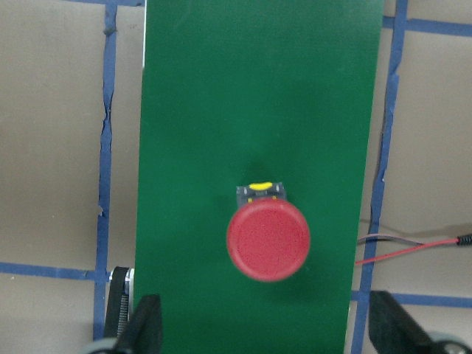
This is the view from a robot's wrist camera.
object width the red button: 1.6 inches
